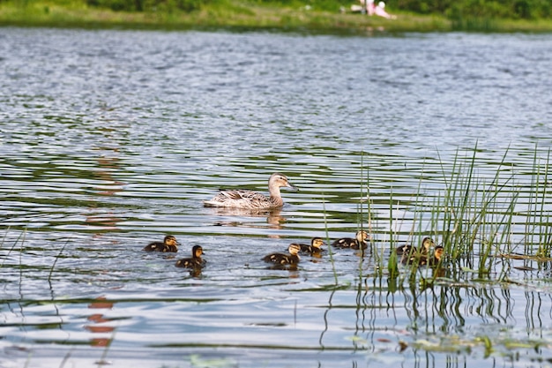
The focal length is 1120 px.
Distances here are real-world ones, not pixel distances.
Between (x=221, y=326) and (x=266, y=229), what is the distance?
483 cm

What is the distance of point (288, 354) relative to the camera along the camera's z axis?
348 inches

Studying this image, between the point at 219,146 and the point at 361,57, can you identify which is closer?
the point at 219,146

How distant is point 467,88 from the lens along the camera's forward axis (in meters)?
37.9

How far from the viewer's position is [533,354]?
29.4 feet

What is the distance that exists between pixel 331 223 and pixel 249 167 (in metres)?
5.46

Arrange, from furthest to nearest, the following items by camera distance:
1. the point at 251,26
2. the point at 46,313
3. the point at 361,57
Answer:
1. the point at 251,26
2. the point at 361,57
3. the point at 46,313

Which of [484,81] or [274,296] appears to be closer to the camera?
[274,296]

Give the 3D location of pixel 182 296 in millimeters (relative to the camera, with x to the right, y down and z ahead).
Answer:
(-856, 1030, 10336)

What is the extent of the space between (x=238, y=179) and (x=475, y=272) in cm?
753

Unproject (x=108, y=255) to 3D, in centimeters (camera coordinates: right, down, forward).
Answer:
(-176, 75, 1174)

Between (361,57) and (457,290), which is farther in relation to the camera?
(361,57)

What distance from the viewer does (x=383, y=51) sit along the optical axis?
5538cm

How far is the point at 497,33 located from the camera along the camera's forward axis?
254ft

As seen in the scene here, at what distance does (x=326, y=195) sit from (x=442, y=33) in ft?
199

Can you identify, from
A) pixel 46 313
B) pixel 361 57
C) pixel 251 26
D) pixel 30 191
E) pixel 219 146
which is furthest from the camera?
pixel 251 26

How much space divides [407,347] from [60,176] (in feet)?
33.0

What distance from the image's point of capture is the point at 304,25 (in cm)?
7938

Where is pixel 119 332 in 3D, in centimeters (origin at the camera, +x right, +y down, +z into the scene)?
(-129, 122, 923)

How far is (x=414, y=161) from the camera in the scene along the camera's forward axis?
20.7m

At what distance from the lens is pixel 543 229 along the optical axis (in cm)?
1416

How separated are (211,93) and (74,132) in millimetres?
10677

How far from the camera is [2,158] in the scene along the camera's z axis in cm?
1994
